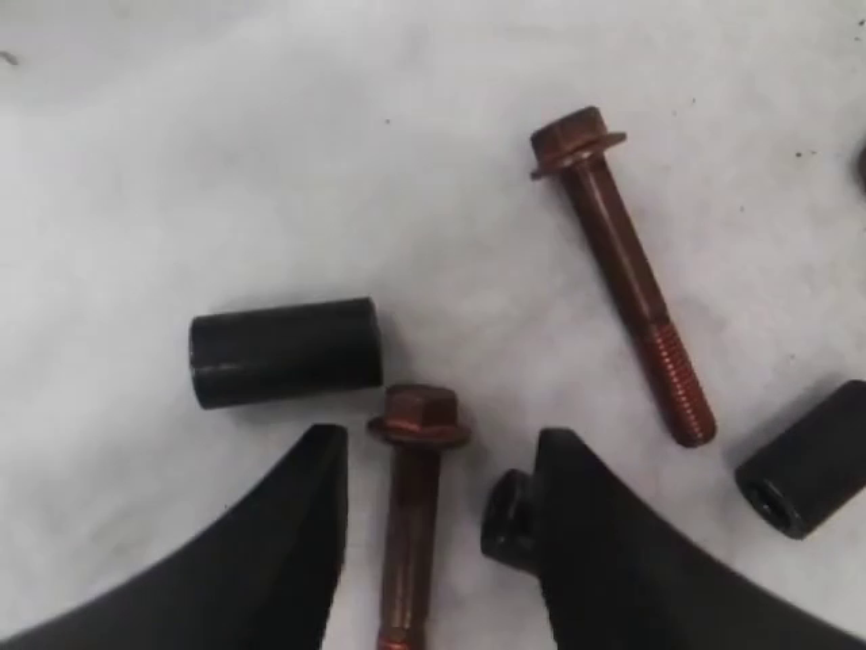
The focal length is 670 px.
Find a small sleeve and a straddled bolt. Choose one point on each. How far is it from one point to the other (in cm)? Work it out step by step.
Small sleeve: pixel (508, 522), depth ≈ 13.3 cm
Straddled bolt: pixel (412, 515), depth ≈ 13.3 cm
Offset across the image ≈ 1.9 cm
Depth offset = 13.3 - 13.3 = 0.0 cm
Total distance = √(offset across the image² + depth offset²) = √(1.9² + 0.0²) = 1.9 cm
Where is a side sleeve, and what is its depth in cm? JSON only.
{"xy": [283, 352], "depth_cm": 12.5}
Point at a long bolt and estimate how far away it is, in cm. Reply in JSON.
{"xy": [623, 272], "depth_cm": 14.0}
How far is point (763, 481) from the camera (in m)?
0.137
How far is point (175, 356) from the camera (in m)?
0.136
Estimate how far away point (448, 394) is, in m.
0.125
